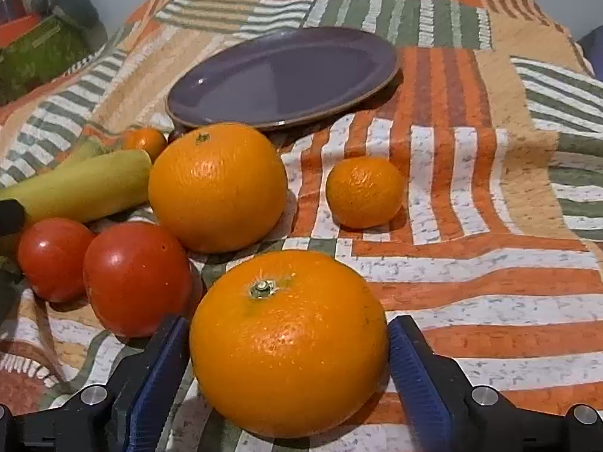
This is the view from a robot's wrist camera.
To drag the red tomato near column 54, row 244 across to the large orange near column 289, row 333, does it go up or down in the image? down
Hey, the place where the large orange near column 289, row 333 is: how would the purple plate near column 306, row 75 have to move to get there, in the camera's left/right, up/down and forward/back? left by 16 millimetres, down by 154 millimetres and back by 189 millimetres
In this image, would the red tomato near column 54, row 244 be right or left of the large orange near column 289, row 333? left
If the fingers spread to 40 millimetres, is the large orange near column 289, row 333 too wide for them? yes
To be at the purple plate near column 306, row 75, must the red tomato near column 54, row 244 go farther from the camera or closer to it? farther
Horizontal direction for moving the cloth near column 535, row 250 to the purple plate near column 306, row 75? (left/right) left
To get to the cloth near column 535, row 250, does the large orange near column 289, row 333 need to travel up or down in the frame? up
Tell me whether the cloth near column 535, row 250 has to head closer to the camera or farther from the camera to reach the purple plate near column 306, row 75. farther
